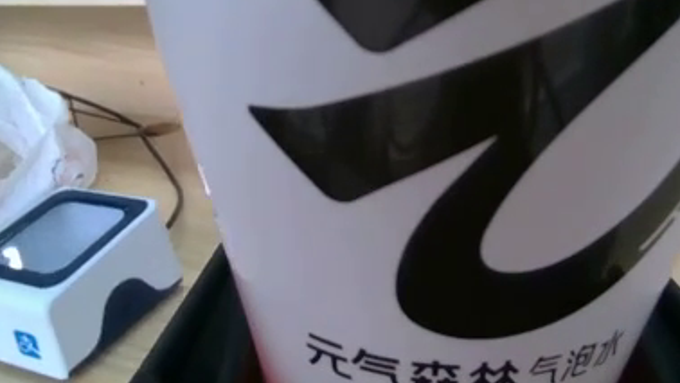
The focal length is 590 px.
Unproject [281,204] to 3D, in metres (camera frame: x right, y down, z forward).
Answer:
(-0.006, 0.001, 0.062)

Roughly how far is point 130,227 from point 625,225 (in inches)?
14.41

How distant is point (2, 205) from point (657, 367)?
52.7 centimetres

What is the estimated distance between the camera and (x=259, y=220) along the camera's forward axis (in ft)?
0.217

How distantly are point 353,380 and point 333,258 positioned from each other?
0.020 meters

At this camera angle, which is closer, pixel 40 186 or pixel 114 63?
pixel 40 186

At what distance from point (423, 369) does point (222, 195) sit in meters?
0.032

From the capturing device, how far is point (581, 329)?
0.067 m

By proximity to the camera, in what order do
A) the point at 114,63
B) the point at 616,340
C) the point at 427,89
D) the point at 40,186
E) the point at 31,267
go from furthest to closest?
the point at 114,63 → the point at 40,186 → the point at 31,267 → the point at 616,340 → the point at 427,89

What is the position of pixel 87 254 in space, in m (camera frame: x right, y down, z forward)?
(-0.152, 0.039, 0.365)

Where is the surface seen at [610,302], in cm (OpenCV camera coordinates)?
(3.2, 1.3, 6.6)

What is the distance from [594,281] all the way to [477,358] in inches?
0.64

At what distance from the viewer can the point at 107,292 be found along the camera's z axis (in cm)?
36.9

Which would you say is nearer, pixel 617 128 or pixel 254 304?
pixel 617 128

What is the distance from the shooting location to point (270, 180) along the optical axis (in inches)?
2.40

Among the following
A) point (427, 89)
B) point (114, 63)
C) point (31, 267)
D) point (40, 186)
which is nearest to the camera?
point (427, 89)

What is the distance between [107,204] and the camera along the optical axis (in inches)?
16.29

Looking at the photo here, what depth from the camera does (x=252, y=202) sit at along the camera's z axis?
6.5cm

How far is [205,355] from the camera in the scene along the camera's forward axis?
88mm

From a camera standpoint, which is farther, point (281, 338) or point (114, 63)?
point (114, 63)

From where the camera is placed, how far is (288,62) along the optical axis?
0.053 meters

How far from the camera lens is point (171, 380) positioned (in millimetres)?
83

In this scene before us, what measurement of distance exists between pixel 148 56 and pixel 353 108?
2.421ft
